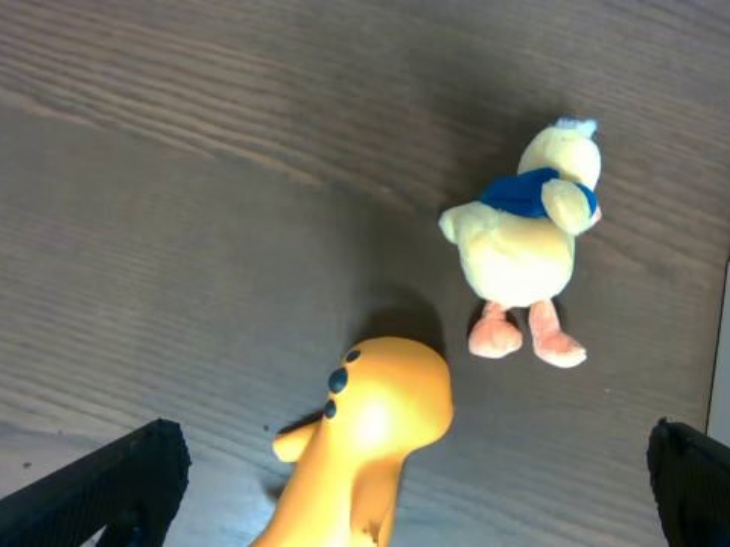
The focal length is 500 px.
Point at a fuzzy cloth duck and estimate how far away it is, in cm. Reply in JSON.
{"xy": [511, 230], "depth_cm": 26.3}
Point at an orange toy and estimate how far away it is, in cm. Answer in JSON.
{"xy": [387, 417], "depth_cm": 24.3}
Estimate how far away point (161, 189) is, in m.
0.318
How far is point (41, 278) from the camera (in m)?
0.303
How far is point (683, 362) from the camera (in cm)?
32.4
